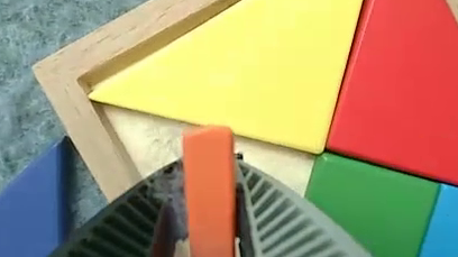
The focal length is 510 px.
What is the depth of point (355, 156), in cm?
14.2
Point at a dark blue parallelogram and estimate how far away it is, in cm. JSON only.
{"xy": [18, 218], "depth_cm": 14.3}
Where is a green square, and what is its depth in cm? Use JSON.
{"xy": [372, 207], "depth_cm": 14.2}
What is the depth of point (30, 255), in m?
0.143
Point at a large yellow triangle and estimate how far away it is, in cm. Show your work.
Pixel: (259, 55)
Edges: (233, 4), (320, 150)
Span in the image = √((320 − 233)² + (150 − 4)²) = 170 px
Actual span ≈ 4.7 cm
Depth = focal length × actual span ÷ span in the image = 510 × 4.7 ÷ 170 = 14.1 cm
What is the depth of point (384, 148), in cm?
14.1
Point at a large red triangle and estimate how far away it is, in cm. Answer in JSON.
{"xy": [417, 89], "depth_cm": 14.0}
